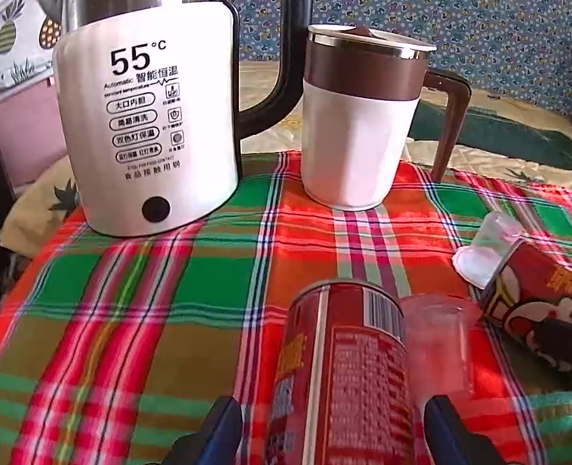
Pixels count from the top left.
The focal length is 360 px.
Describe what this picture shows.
A gripper's dark fingers are on either side of a red can on a plaid cloth, with two white lidded mug-like containers with handles behind it and another can lying on its side near some clear plastic items.
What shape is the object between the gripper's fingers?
It is a cylinder.
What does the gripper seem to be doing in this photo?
It seems to be picking up or setting down a red can.
Check whether the distance from the camera to the spot at pixel (329, 330) is below 7 cm.
no
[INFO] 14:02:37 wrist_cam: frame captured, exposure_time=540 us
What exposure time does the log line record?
The log line records an exposure time of 540 us.
